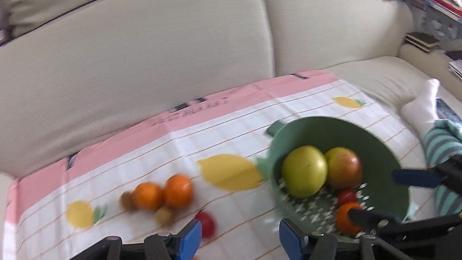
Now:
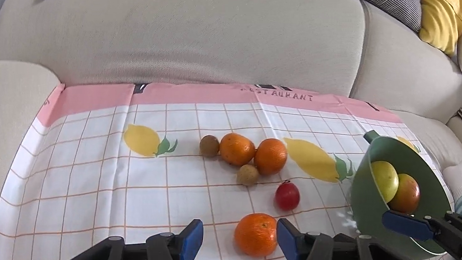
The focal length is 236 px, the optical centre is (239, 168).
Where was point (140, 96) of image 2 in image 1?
[72, 171]
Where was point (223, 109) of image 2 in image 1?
[138, 155]
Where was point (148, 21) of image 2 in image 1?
[54, 99]
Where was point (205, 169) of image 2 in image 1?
[132, 223]
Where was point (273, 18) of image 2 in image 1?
[160, 40]
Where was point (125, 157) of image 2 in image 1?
[72, 235]
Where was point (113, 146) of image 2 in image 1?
[62, 228]
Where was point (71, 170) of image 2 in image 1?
[41, 259]
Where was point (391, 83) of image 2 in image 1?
[315, 42]
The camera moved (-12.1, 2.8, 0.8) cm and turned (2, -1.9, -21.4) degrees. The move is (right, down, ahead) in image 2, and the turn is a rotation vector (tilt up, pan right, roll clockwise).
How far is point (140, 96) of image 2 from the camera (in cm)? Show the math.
Same point in image 1: (72, 171)
Lens distortion: too large to triangulate
Depth ~ 38.0 cm
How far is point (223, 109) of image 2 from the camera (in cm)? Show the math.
Same point in image 1: (138, 155)
Lens distortion: too large to triangulate
Depth ~ 39.2 cm
